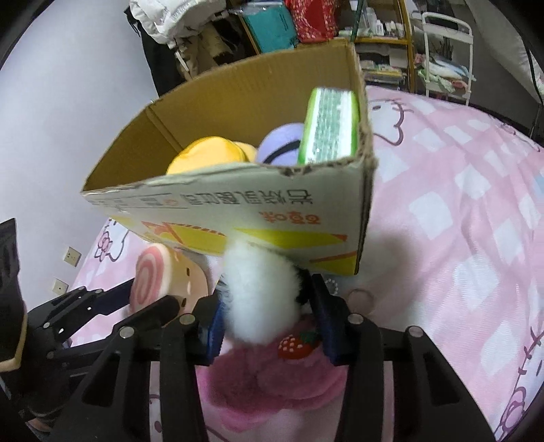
nearest to cam (the surface at <132, 145>|the fluffy white plush at <259, 295>)	the fluffy white plush at <259, 295>
real distance the surface at <197, 217> to the fluffy white plush at <259, 295>	2 in
the surface at <346, 211> compared to the surface at <136, 199>, nearer	the surface at <346, 211>
